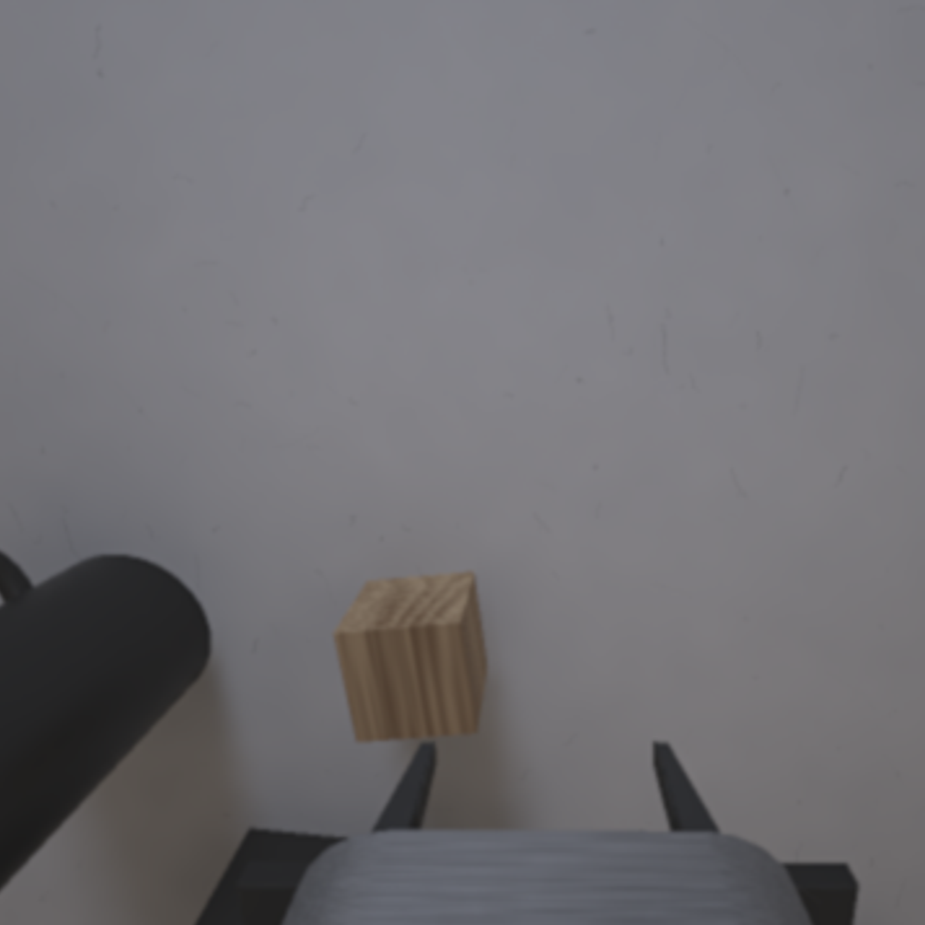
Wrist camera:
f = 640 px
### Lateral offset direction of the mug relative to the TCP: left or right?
Left.

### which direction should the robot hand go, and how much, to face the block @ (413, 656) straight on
It needs 44 mm to the left and 3 mm up.

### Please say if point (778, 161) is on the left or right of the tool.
Right, judging by the image.

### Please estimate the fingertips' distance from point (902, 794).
Approximately 203 mm.

